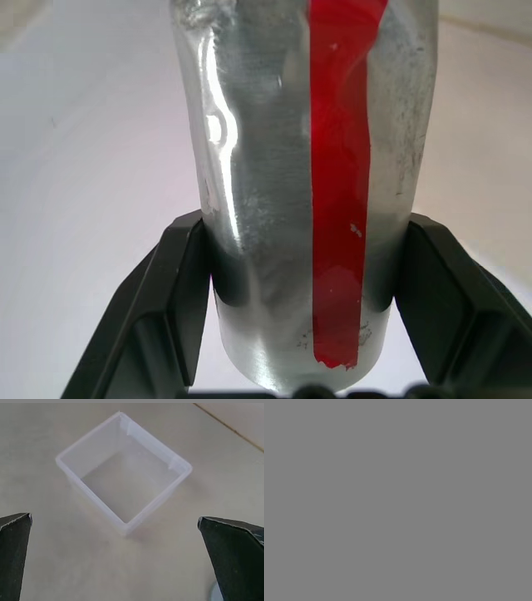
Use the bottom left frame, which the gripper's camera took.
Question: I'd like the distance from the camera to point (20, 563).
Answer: Approx. 8.5 centimeters.

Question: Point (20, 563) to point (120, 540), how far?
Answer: Approx. 15.6 centimeters.

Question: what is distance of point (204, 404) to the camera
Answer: Approx. 32.8 centimeters.

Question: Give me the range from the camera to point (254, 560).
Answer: Approx. 7.6 centimeters.

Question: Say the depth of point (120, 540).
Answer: Approx. 23.9 centimeters.

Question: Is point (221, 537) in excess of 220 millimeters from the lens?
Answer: No.

